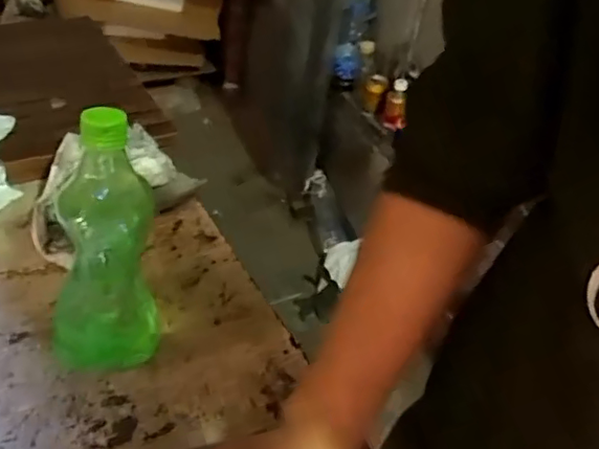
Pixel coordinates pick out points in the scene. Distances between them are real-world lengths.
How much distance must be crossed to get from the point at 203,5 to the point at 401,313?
2.20m

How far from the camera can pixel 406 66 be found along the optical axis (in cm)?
166.9

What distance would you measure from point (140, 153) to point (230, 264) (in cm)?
15.5

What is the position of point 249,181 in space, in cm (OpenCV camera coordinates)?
(-17.8, -15.2, 209.6)

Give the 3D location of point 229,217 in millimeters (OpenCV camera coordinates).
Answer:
(-243, -26, 2053)

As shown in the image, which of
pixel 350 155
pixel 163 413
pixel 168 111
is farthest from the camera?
pixel 168 111

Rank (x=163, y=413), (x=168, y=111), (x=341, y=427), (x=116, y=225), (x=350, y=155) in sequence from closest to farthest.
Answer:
1. (x=341, y=427)
2. (x=116, y=225)
3. (x=163, y=413)
4. (x=350, y=155)
5. (x=168, y=111)

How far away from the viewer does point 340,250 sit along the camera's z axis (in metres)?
1.75

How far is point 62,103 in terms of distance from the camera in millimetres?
690

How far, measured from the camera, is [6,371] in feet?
1.42

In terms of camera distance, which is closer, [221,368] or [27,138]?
[221,368]

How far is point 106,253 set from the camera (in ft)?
1.25

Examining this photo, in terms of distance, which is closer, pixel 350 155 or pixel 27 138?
pixel 27 138

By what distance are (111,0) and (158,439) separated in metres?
2.13

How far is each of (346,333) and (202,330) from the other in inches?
6.67

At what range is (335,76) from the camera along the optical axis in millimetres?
1813

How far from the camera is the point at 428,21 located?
1.63 metres

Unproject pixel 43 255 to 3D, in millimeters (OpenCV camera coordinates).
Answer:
(-232, 28, 522)

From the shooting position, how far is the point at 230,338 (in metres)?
0.49

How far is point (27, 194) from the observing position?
1.986 ft

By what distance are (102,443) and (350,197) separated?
1619 millimetres

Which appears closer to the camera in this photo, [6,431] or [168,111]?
[6,431]

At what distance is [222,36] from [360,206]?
3.223 feet
